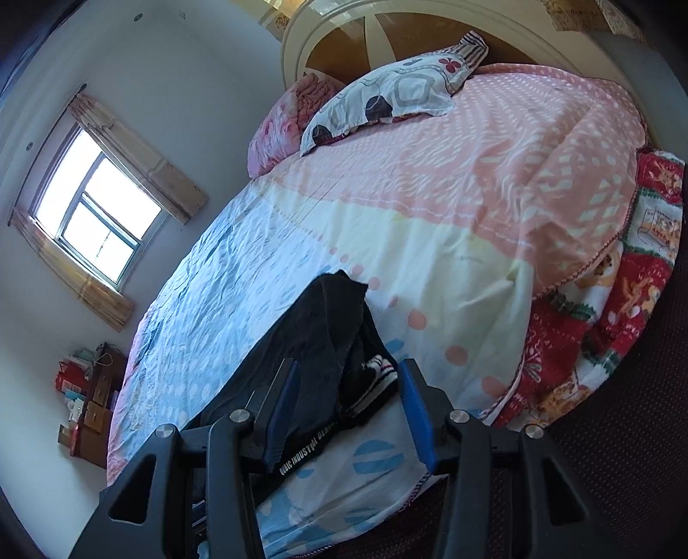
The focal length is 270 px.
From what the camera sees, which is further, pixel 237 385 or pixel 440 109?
pixel 440 109

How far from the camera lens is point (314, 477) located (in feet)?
0.466

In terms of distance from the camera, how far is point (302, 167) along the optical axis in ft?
2.421

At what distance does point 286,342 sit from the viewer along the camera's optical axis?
198 millimetres

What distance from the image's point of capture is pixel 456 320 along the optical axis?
0.132 m

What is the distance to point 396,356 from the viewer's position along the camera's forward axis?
0.477 ft

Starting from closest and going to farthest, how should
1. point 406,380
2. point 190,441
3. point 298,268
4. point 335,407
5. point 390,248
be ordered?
point 190,441 < point 406,380 < point 335,407 < point 390,248 < point 298,268

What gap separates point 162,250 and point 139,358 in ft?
5.007

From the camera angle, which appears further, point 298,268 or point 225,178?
point 225,178

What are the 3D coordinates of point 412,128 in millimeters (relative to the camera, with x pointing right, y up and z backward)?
(119, 306, -402)

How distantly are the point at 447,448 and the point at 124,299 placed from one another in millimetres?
2854

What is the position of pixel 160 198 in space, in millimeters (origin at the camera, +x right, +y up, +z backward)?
(-1564, 823, -1691)

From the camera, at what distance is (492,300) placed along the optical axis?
126 millimetres

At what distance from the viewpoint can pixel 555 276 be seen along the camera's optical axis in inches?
4.71

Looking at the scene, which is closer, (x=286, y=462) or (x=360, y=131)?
(x=286, y=462)

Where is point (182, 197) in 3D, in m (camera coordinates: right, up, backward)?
(-1.398, 0.835, -1.804)

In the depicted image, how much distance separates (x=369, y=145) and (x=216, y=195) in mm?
2030

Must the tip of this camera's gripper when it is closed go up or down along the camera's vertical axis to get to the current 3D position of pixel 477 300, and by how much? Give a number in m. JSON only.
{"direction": "up", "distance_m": 0.034}

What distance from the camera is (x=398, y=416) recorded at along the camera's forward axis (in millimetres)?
127

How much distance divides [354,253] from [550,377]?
19.8 cm

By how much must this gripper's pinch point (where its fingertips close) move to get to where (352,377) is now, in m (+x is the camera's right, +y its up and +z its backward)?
(0.002, -0.005, -0.002)

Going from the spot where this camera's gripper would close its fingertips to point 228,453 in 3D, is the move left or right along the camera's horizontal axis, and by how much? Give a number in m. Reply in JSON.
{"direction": "left", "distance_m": 0.033}

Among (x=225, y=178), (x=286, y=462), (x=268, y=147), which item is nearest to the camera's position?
(x=286, y=462)

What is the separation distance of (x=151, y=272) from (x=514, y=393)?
2738 millimetres

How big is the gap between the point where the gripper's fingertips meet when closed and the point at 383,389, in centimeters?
2.3

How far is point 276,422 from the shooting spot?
74 millimetres

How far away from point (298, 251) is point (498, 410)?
0.335 m
